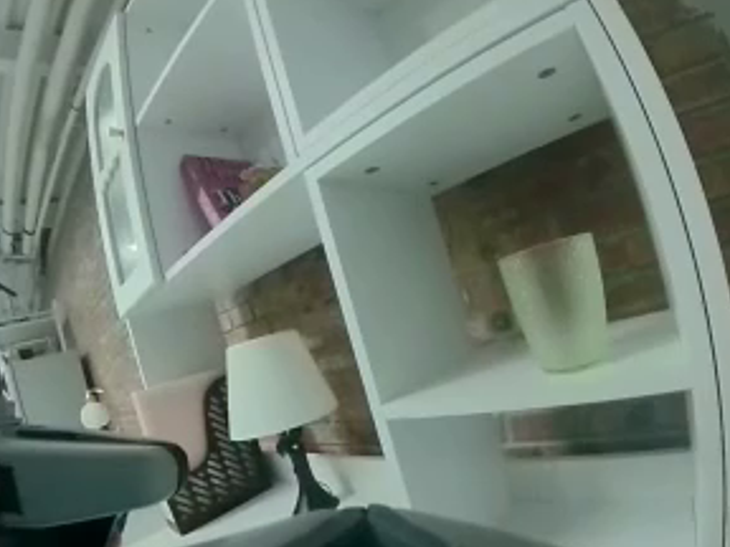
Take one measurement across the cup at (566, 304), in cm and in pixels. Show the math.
True span ≈ 7.1 cm
Edge pixels: (515, 319), (605, 293)
Apparent span = √((605 - 515)² + (319 - 293)²) = 94 px
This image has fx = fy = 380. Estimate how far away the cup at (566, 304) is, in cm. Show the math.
Depth = focal length · true span / apparent span = 380 · 7.1 / 94 = 28.7 cm
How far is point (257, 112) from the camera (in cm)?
72.5
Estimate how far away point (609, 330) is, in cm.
38.0
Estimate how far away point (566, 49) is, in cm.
22.2
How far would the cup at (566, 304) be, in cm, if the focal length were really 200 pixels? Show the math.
Depth = focal length · true span / apparent span = 200 · 7.1 / 94 = 15.1 cm
